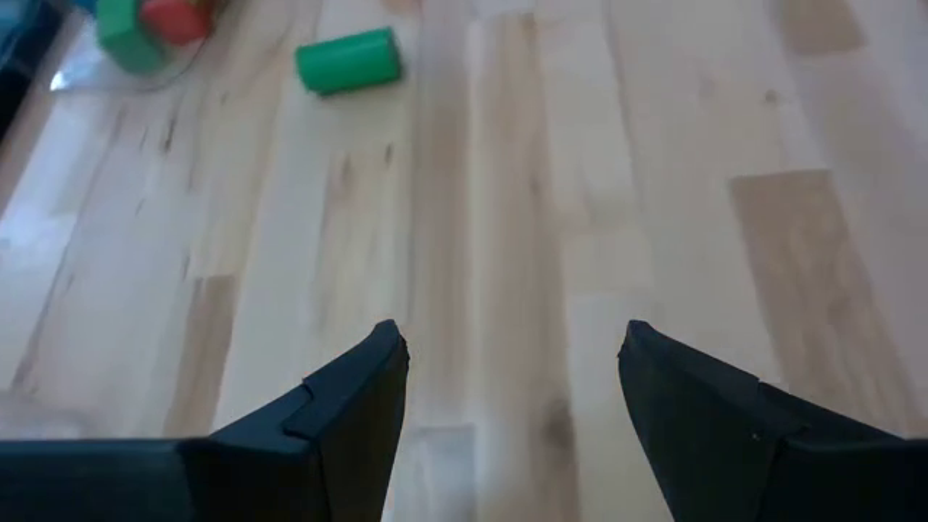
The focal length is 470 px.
Input: If the image were flipped vertically, which would be further left, the green cylinder at (353,63) or the green bar block at (131,45)?
Output: the green bar block
Input: A crop window is centered on the green cylinder at (353,63). To re-center it on the green bar block at (131,45), which way should it slide, right or left?
Output: left
